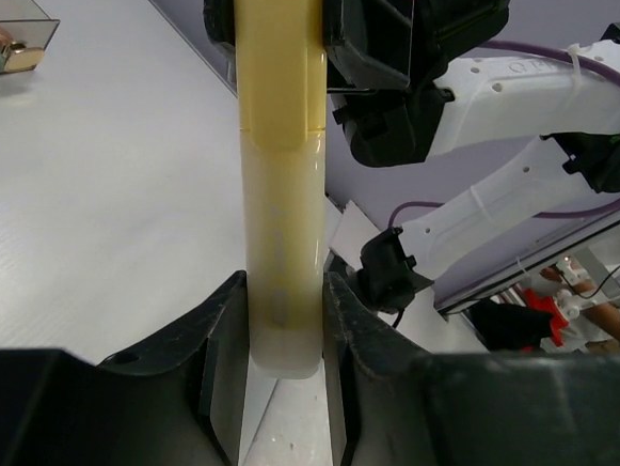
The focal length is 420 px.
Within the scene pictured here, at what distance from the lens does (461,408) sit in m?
0.03

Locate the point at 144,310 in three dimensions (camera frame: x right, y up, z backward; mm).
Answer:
(-149, -70, -372)

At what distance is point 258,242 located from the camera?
12.5 centimetres

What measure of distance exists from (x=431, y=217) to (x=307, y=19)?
41.9 centimetres

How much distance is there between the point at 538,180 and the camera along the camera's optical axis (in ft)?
1.34

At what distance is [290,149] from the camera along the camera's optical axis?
116mm

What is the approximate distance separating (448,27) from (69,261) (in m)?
0.33

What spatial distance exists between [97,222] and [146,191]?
0.08 meters

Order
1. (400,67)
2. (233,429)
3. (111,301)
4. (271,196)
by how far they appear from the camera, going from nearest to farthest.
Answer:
(233,429) → (271,196) → (400,67) → (111,301)

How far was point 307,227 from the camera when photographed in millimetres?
123

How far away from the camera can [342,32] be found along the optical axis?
103 millimetres

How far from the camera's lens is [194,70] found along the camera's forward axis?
671 mm

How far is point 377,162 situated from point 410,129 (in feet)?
0.10

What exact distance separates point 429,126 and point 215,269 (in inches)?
10.99

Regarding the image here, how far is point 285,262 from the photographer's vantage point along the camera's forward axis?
125mm

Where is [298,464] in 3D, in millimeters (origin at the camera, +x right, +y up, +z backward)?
(-12, -226, -405)

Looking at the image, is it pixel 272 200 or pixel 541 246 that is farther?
pixel 541 246

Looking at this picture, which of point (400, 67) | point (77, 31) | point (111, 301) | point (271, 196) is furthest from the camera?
point (77, 31)

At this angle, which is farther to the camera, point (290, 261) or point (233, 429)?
point (290, 261)

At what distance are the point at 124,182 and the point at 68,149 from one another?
0.195ft

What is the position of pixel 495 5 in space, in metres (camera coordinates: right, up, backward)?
(0.108, 0.132, -0.242)

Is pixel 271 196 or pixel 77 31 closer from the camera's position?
pixel 271 196

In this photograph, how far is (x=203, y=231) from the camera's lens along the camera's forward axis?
48.3 cm
